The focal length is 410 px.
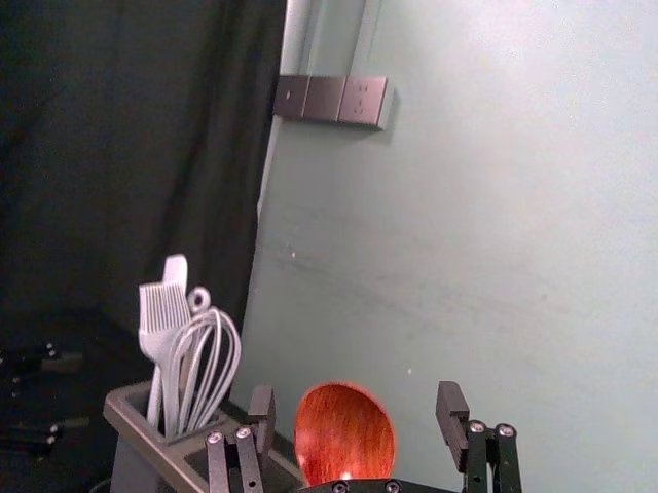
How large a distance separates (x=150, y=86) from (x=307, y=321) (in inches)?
22.16

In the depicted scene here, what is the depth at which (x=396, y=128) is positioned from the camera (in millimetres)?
770

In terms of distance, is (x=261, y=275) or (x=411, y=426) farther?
(x=261, y=275)

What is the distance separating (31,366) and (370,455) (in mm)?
333

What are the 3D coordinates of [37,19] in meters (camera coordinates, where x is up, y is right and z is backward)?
(0.350, -0.444, -0.614)

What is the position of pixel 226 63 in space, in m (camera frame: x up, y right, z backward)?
(0.382, -0.210, -0.832)

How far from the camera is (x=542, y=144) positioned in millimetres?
641

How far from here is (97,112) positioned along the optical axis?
2.316 feet

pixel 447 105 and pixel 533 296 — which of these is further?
pixel 447 105

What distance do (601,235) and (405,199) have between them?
31.9 centimetres

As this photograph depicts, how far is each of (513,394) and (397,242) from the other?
32.7 centimetres

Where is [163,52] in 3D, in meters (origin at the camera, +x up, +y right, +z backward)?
(0.364, -0.307, -0.750)

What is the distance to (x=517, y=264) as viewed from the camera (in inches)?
26.12

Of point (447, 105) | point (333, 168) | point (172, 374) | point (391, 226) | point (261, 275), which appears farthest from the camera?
point (261, 275)

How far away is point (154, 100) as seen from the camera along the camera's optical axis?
2.503ft

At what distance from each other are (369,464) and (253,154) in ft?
2.542

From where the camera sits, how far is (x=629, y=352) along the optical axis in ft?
1.916

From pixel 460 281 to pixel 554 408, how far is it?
0.245 meters

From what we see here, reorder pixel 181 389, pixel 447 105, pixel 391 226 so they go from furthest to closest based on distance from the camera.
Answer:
pixel 391 226 → pixel 447 105 → pixel 181 389

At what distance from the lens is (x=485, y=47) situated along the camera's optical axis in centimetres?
68.0

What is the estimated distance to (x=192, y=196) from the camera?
2.844ft

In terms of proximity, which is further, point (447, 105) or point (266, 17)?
point (266, 17)

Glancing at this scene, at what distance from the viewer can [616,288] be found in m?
0.592
